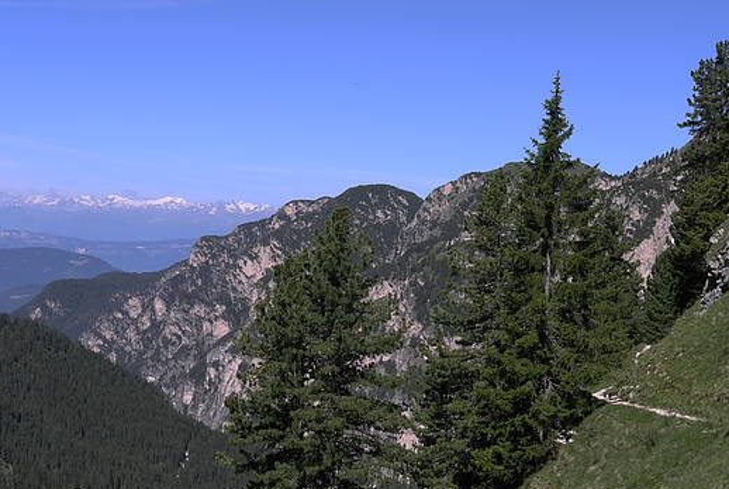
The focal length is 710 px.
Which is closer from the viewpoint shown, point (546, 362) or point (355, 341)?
point (355, 341)

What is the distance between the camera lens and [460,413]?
36.8 m

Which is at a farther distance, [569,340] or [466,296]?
[466,296]

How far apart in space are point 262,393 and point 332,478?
404 centimetres

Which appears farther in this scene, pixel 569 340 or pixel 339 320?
pixel 569 340

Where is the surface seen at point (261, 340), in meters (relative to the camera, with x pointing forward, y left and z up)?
(25.41, 3.75, -3.53)

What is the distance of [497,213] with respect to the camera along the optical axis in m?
37.5

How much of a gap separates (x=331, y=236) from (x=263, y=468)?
29.4 feet

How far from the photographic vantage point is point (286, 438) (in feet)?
79.2

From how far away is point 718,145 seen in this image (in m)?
53.6

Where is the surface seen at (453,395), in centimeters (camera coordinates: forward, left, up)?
(4161, -532, -906)

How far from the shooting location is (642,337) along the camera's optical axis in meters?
59.2

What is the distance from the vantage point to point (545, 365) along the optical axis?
31.0 metres

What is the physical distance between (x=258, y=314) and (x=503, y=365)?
11488mm

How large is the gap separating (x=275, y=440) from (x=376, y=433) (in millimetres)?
5560

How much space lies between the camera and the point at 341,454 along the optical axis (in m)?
24.6

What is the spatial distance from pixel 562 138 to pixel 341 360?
50.7ft

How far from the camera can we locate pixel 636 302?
220ft

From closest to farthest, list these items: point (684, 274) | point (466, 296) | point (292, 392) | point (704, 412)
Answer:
1. point (292, 392)
2. point (704, 412)
3. point (466, 296)
4. point (684, 274)

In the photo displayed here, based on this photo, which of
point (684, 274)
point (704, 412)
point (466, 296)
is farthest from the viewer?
point (684, 274)

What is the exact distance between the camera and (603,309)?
32160 millimetres

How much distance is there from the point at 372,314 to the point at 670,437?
1308 centimetres

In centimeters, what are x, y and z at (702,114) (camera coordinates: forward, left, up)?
(5537, -2564, 958)
